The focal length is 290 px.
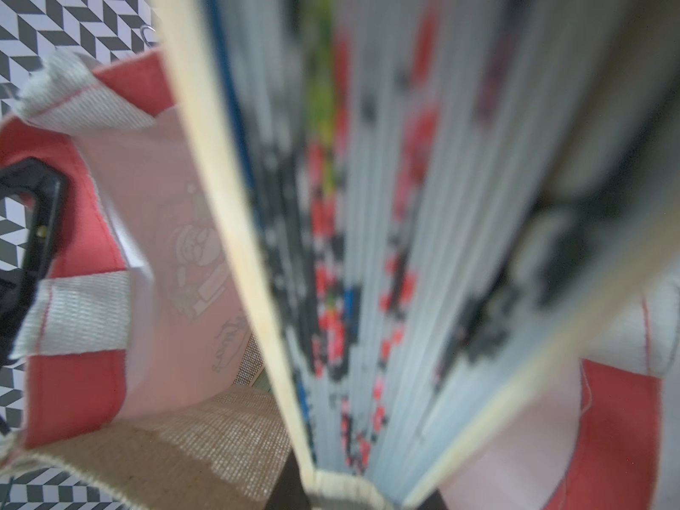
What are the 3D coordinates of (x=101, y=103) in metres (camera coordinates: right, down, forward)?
(-0.095, -0.056, 0.110)

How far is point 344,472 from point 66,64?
0.155 m

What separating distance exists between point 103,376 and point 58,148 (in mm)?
99

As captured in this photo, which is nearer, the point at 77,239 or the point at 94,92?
the point at 94,92

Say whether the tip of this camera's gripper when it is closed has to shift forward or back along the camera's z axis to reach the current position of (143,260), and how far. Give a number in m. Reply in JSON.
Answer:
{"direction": "forward", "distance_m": 0.052}

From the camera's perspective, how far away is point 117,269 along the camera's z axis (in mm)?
136

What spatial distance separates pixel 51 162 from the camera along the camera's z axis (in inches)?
4.90

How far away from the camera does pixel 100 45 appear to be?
0.446 m

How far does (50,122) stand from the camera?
4.29 inches

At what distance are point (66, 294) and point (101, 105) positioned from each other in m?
0.078

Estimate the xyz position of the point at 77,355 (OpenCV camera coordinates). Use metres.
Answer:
(-0.119, 0.043, 0.123)

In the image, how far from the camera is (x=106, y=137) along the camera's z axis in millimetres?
125

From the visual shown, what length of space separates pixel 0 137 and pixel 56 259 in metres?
0.050

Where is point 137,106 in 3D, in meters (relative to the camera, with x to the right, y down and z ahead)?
(-0.085, -0.058, 0.116)

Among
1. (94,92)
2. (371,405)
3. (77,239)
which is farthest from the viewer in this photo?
(77,239)

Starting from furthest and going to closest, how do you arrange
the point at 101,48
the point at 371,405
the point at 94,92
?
1. the point at 101,48
2. the point at 94,92
3. the point at 371,405

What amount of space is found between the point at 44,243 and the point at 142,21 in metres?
0.551

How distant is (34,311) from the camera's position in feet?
0.384

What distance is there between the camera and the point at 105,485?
0.092 metres

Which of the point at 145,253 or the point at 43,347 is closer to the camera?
the point at 43,347

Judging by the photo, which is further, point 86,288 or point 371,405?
point 86,288

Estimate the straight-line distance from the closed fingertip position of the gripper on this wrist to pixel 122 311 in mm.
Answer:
112

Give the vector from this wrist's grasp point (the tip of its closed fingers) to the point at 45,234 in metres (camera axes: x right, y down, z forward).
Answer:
(-0.132, -0.061, 0.030)

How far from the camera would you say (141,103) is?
116 millimetres

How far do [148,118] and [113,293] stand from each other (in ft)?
0.255

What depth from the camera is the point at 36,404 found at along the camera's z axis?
0.366ft
